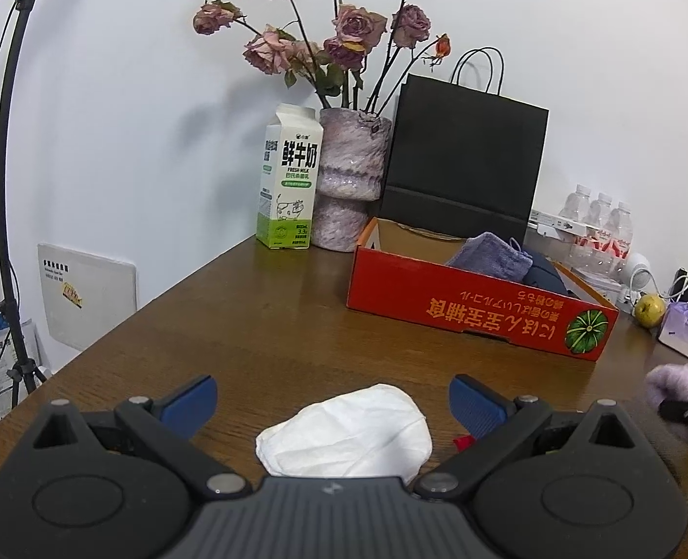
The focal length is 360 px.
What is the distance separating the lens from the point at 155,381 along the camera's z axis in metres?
0.224

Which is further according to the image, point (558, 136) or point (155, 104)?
point (155, 104)

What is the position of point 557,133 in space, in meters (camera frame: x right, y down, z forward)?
(0.441, -0.302, 0.612)

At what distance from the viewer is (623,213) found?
2.003ft

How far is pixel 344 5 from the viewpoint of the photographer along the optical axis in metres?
0.410

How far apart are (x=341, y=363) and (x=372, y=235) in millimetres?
253

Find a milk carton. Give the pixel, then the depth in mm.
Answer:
[289, 178], 546 mm

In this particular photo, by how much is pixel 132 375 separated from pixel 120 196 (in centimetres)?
72.0

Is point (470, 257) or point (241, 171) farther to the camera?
point (241, 171)

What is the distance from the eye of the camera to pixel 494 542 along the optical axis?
0.042m

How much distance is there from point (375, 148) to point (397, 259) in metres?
0.278

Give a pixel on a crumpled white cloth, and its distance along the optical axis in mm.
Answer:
(348, 434), 198 mm

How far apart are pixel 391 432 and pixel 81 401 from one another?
202 millimetres

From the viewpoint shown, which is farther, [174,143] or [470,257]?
[174,143]

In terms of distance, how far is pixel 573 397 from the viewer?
28.7 centimetres

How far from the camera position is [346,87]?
519 millimetres

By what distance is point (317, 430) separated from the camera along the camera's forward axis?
19.6 cm

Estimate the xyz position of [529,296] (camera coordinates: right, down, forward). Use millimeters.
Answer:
(200, 17, 356)

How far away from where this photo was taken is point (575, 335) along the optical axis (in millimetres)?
360
